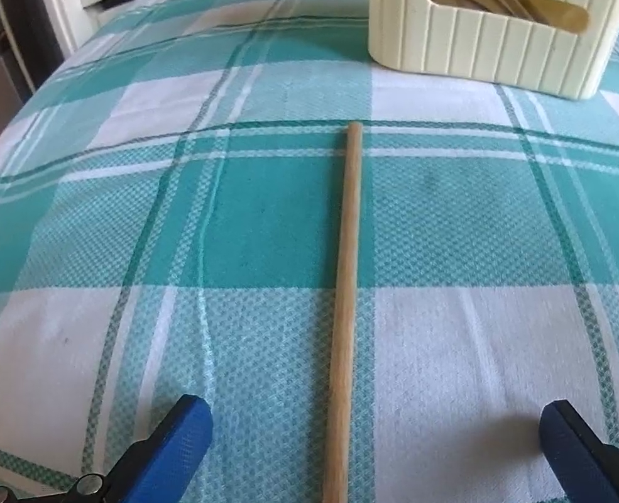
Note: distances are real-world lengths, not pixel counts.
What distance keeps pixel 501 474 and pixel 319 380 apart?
0.06 meters

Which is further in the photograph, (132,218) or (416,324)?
(132,218)

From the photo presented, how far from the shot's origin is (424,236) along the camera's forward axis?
142 millimetres

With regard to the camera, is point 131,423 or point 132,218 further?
point 132,218

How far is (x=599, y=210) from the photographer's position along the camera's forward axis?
0.465ft

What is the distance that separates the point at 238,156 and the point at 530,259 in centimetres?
13.8

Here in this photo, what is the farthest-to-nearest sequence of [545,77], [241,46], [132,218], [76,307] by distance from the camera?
[241,46] → [545,77] → [132,218] → [76,307]

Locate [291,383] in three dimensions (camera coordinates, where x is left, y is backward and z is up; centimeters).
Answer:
(0.6, -11.5, -4.0)

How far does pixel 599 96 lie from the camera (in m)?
0.20

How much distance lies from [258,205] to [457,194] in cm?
8.3

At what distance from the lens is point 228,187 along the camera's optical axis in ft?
0.56

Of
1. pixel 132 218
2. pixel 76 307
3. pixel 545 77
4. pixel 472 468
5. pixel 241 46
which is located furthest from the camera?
pixel 241 46

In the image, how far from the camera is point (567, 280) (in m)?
0.12

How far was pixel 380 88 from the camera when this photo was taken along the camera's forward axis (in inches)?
8.23

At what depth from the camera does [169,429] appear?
9.1 centimetres

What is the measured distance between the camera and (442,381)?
0.11 meters

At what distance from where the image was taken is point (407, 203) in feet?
0.50

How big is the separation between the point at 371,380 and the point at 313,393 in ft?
0.06

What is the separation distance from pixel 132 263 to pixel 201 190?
4.5 cm

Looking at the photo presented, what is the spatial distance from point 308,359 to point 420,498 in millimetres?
55

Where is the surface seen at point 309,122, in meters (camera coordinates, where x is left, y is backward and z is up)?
(0.002, -0.192, 0.066)

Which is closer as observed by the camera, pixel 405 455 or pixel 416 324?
pixel 405 455

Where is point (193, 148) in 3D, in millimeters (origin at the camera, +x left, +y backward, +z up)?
(61, -192, 54)
